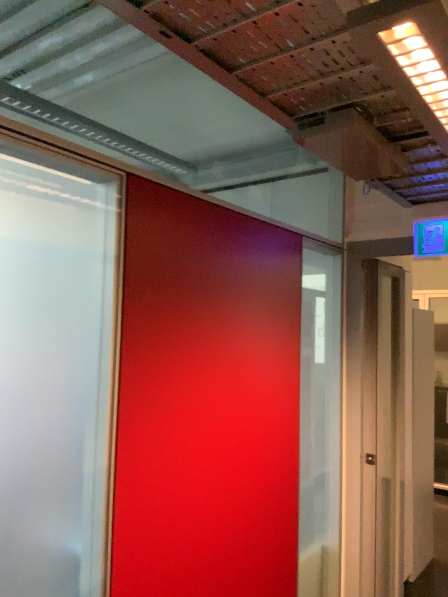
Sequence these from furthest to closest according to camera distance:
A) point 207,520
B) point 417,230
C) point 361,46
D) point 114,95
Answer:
point 114,95
point 417,230
point 207,520
point 361,46

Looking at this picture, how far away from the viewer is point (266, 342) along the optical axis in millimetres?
1964

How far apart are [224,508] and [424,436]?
2.34 m

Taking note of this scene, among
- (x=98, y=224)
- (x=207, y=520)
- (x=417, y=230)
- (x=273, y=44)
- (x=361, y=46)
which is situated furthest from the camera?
(x=417, y=230)

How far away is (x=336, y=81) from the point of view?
1.24 m

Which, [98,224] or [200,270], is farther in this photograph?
[200,270]

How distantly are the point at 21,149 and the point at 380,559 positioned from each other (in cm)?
280

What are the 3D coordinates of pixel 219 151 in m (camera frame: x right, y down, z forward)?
(-0.03, -1.01, 3.60)

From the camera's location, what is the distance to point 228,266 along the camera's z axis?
1786mm

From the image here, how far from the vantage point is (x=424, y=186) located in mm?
2129

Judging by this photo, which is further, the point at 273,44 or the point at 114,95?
the point at 114,95

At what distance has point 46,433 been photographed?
129cm

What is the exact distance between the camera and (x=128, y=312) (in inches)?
54.6

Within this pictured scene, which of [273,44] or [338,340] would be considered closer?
[273,44]

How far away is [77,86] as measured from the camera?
349 cm

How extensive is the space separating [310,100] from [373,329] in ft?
5.31

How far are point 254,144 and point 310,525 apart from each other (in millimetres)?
2404

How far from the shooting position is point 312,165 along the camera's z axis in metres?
2.86

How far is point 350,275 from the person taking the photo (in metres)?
2.66

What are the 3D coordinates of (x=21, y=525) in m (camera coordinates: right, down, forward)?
(-0.50, 0.57, 1.23)

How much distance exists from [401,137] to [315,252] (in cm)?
101

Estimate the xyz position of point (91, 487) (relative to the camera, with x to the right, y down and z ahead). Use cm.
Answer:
(-35, 52, 135)

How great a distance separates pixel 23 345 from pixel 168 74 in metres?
2.53
